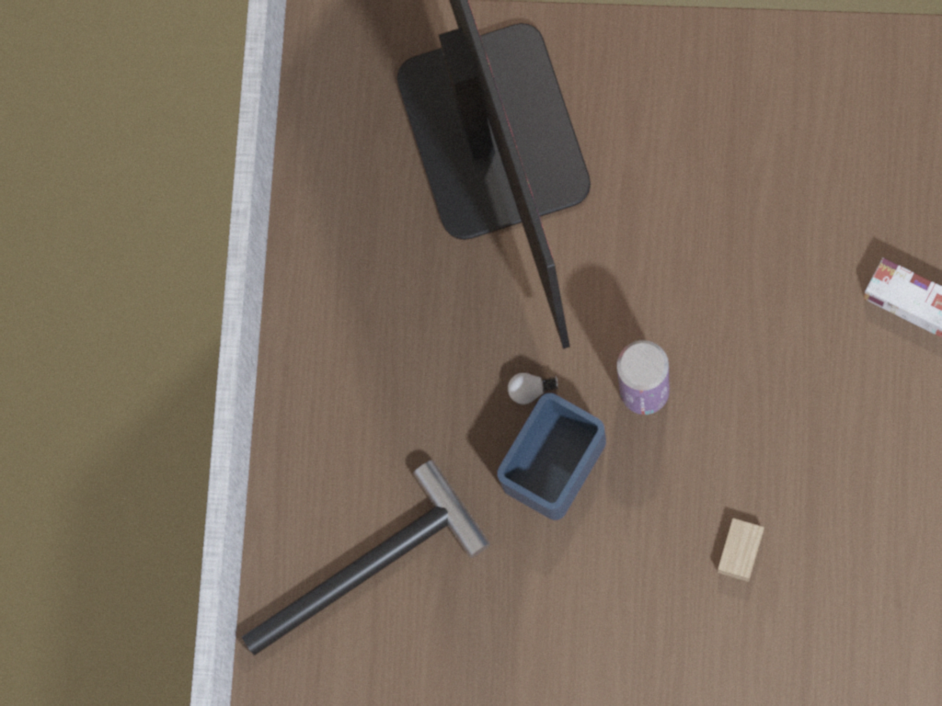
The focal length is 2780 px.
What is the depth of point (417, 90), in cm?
308.9
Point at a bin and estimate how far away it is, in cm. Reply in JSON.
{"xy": [552, 456], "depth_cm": 299.4}
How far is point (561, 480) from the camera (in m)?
2.987
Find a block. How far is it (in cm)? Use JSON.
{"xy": [740, 550], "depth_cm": 293.4}
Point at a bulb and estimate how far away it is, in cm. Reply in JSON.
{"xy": [530, 387], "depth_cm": 298.3}
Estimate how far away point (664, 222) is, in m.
3.044
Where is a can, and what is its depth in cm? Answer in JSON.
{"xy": [643, 377], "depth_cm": 287.1}
